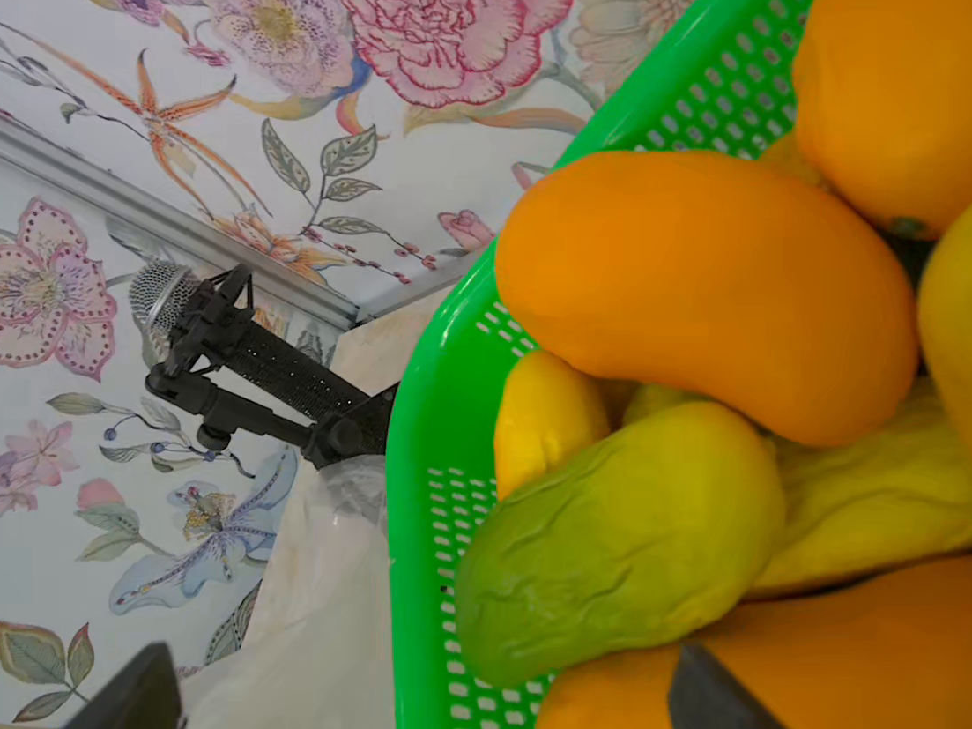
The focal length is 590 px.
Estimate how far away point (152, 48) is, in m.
0.432
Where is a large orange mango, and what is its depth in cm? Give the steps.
Location: (692, 273)
Opposite edges: (511, 216), (916, 347)
Size in the image = sqrt((916 - 511)^2 + (347 - 216)^2) = 426 px
True size: about 13.0 cm
Distance from the camera = focal length * true size / size in the image = 590 * 13.0 / 426 = 18.0 cm
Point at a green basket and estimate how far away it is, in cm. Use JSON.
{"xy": [732, 46], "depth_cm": 21.9}
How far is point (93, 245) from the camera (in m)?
0.643
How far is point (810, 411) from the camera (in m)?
0.150
